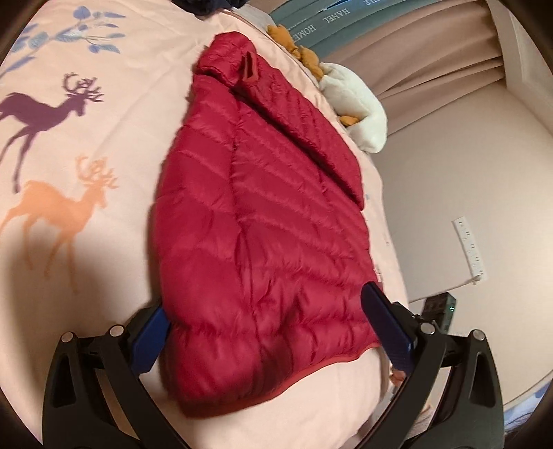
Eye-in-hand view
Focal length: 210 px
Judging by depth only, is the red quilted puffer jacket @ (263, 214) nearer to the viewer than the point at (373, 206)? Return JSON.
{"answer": true}

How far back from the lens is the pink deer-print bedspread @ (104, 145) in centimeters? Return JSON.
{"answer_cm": 8.3}

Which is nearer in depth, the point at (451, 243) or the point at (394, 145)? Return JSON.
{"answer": "point at (451, 243)"}

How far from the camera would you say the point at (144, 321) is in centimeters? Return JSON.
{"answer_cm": 6.6}

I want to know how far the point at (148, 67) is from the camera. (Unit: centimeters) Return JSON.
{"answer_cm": 13.1}

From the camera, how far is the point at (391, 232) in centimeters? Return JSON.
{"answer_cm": 124.3}

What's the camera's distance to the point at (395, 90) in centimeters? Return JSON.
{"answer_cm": 113.8}

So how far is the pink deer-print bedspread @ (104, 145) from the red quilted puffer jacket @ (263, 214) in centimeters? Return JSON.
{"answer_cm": 11.4}

